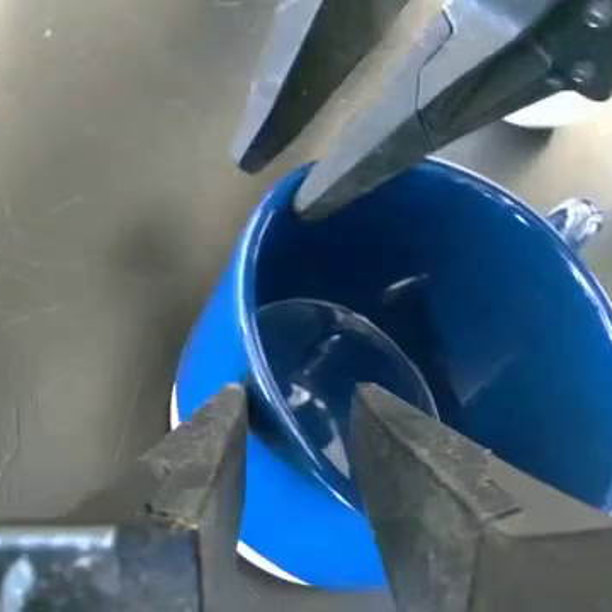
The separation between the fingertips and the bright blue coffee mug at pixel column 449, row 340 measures 7.5 centimetres.
